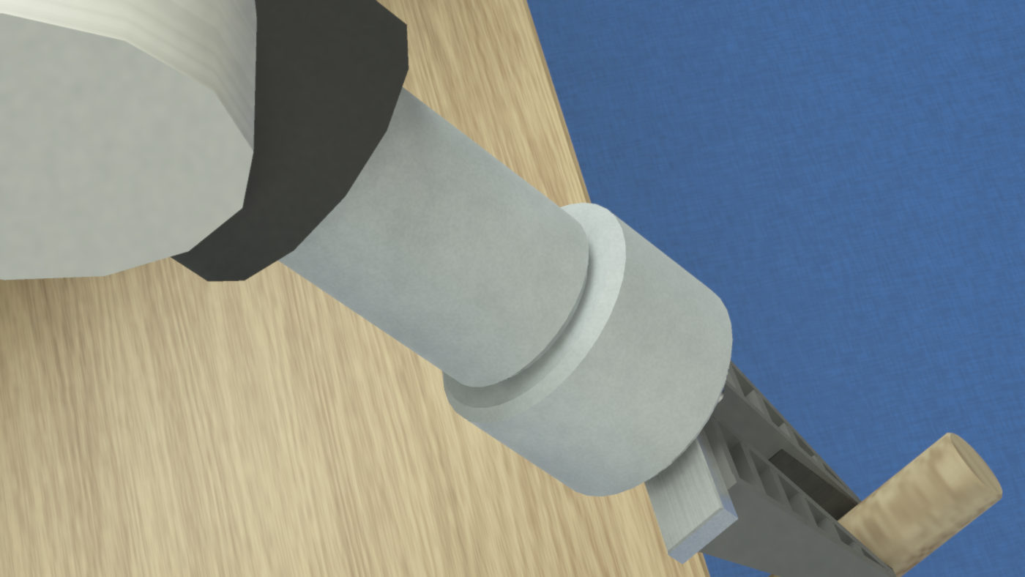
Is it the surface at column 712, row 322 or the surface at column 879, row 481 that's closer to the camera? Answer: the surface at column 712, row 322
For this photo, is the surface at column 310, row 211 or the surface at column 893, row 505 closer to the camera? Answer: the surface at column 310, row 211
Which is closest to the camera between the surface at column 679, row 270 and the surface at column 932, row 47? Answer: the surface at column 679, row 270
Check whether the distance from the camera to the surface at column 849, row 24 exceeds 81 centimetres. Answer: yes
